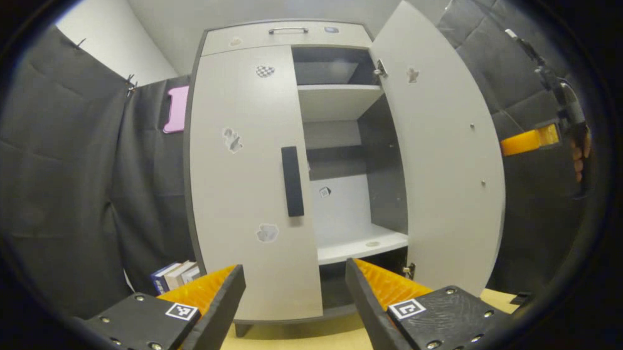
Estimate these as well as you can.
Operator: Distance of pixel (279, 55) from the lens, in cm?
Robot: approx. 46.3 cm
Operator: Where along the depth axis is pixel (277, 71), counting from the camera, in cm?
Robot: approx. 45.6 cm
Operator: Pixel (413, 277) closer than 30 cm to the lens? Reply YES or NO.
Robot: NO
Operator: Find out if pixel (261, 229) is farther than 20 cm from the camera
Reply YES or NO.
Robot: YES
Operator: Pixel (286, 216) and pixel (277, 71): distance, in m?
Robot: approx. 0.415 m
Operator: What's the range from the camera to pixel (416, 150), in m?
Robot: approx. 0.426 m
